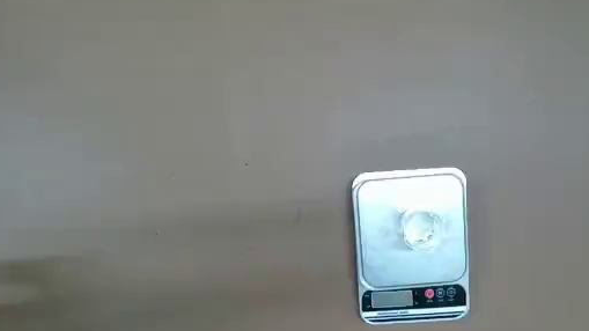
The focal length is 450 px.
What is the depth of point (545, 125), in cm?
58.2
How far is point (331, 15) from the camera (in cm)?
56.7
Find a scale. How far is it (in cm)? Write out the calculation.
Location: (409, 211)
Endpoints: (408, 170), (416, 321)
Apparent span = sqrt((416 - 408)^2 + (321 - 170)^2) = 151 px
Physical span: about 20.1 cm
Distance from the camera = focal length * physical span / apparent span = 450 * 20.1 / 151 = 59.9 cm
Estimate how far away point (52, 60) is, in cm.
57.6
